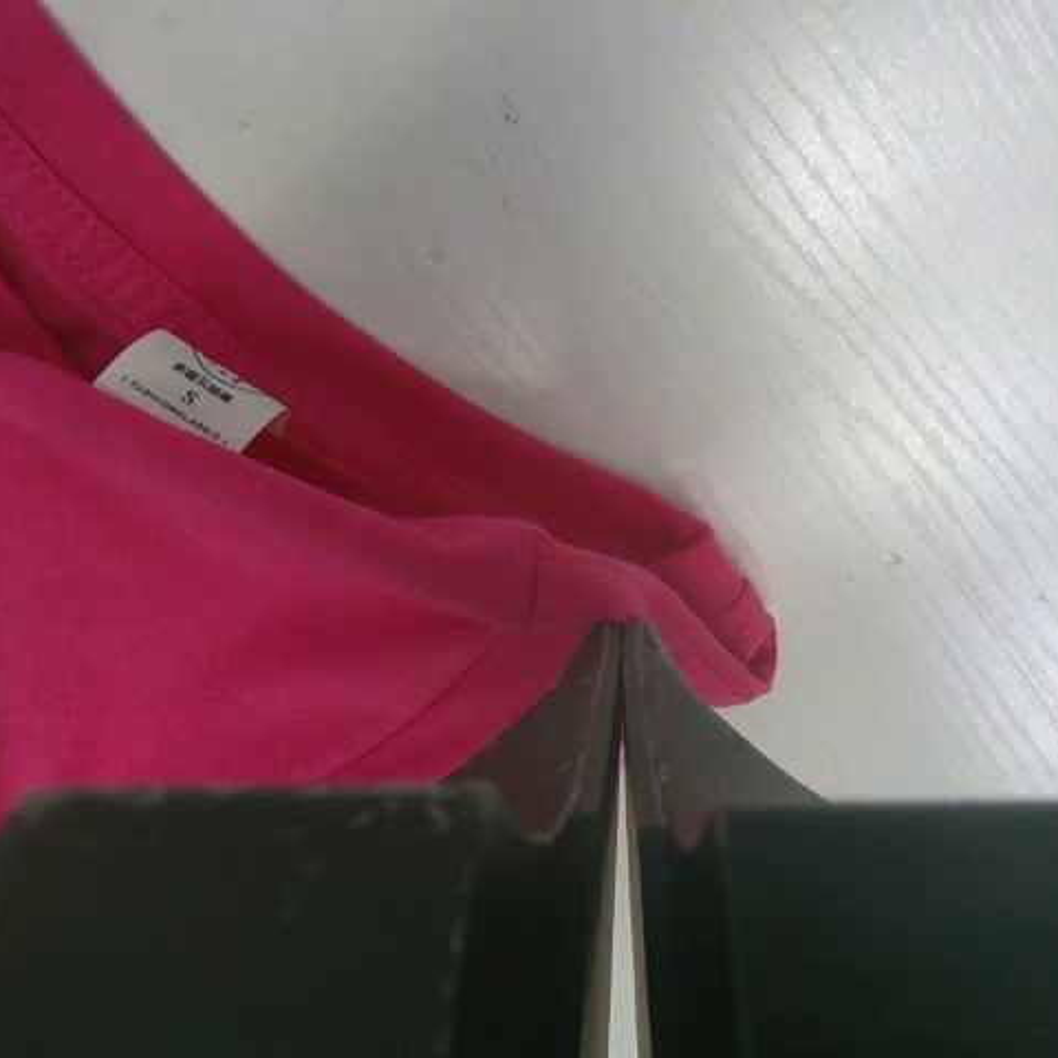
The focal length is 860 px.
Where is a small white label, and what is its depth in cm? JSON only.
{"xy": [164, 375], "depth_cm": 15.0}
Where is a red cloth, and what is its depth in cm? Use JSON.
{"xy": [333, 605], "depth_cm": 16.0}
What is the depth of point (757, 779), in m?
0.083
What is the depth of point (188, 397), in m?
0.151
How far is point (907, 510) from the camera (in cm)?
17.9
